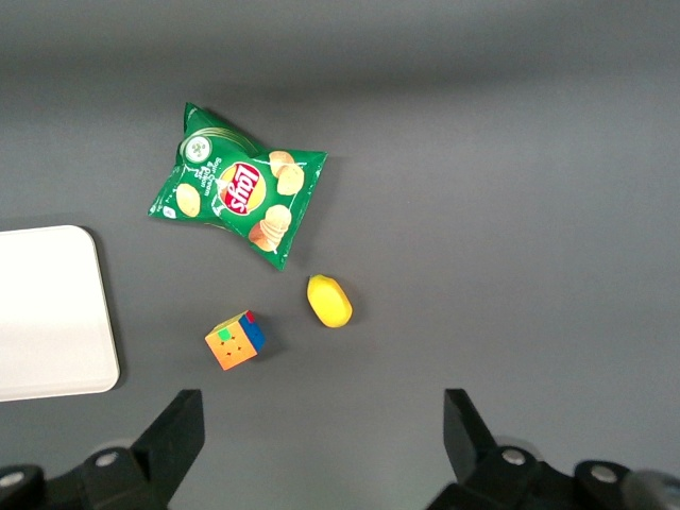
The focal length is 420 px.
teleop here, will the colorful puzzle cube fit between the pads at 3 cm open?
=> nope
